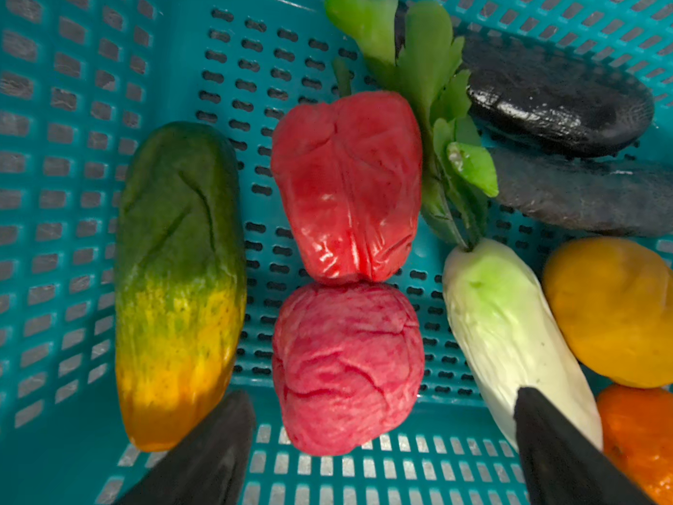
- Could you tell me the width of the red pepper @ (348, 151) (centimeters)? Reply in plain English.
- The physical width of the red pepper @ (348, 151) comes out to 5.1 centimeters.
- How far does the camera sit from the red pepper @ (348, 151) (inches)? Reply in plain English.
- In this image, the depth of the red pepper @ (348, 151) is roughly 4.4 inches.
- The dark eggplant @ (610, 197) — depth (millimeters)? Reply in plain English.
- The camera sees the dark eggplant @ (610, 197) at a depth of 151 millimeters.
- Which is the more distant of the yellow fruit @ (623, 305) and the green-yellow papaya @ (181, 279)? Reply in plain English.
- When the yellow fruit @ (623, 305) and the green-yellow papaya @ (181, 279) are compared by camera distance, the farther is the yellow fruit.
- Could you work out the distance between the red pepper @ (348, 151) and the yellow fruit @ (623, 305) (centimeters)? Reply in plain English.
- The direct distance between the red pepper @ (348, 151) and the yellow fruit @ (623, 305) works out to 13.7 centimeters.
